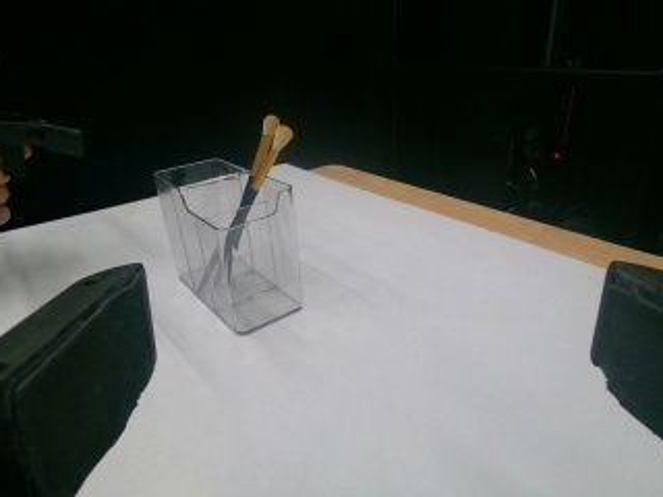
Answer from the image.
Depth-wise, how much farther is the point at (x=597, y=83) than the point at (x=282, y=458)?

0.821 m.

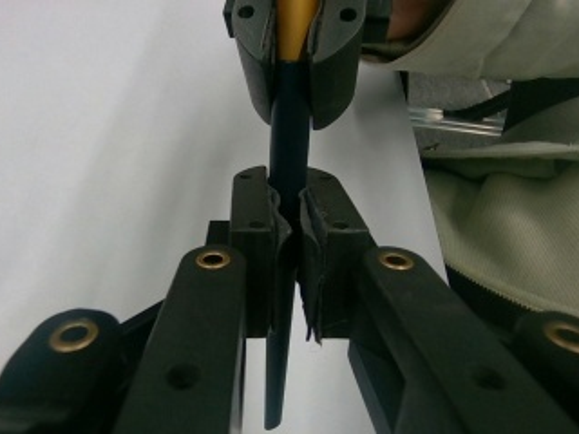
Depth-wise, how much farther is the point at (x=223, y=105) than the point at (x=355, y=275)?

0.196 m.

